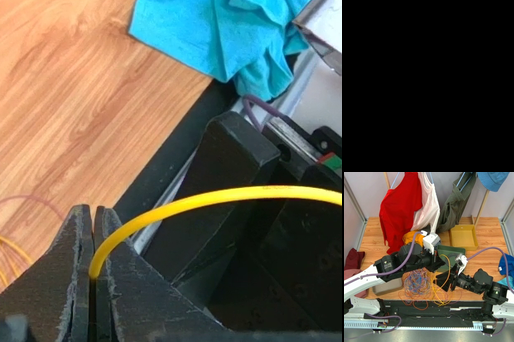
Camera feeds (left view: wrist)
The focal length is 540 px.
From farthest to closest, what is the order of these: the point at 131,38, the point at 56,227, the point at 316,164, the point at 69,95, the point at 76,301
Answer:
the point at 131,38
the point at 69,95
the point at 56,227
the point at 316,164
the point at 76,301

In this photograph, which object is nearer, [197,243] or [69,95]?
[197,243]

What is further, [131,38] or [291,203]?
[131,38]

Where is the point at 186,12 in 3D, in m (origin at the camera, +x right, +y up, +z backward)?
(0.016, 0.184, -0.623)

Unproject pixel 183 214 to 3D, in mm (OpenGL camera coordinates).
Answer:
(3, -14, -173)

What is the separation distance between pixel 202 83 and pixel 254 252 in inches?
18.45

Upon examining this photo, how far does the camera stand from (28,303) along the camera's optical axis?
0.080 meters

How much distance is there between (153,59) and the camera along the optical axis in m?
0.607

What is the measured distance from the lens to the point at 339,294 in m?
0.166

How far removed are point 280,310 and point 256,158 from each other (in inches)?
2.31

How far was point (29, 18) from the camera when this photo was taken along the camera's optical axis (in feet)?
1.761

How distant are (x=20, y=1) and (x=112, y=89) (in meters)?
0.132

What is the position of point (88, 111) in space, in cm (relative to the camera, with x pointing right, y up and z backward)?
(-8.6, 6.1, -54.5)

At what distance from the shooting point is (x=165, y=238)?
0.581 feet

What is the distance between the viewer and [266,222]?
0.581 feet

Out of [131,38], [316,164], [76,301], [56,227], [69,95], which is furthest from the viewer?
[131,38]

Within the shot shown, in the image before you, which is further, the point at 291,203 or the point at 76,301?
the point at 291,203

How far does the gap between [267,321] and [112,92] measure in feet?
1.349

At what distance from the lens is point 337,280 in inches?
6.48

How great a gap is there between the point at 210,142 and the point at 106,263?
7.3 centimetres

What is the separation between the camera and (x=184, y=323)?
79 mm

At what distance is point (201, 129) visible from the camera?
632 mm

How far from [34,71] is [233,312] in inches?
15.37
